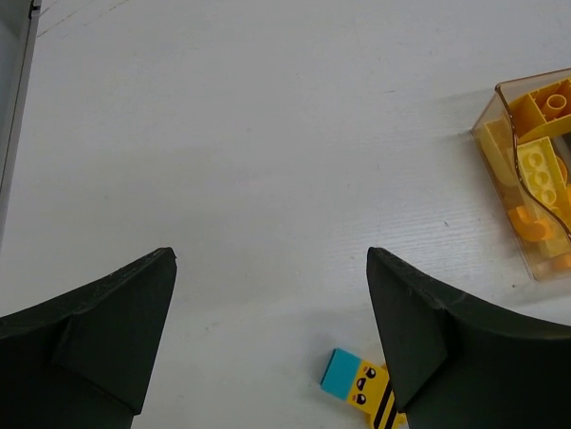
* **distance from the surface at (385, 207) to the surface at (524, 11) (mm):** 281
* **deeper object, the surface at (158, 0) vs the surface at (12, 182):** surface at (158, 0)
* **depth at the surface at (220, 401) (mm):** 292
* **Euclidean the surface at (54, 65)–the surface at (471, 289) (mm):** 496
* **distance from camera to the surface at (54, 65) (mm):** 422
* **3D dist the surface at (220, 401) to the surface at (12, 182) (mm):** 302
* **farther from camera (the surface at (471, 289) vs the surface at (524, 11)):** surface at (524, 11)
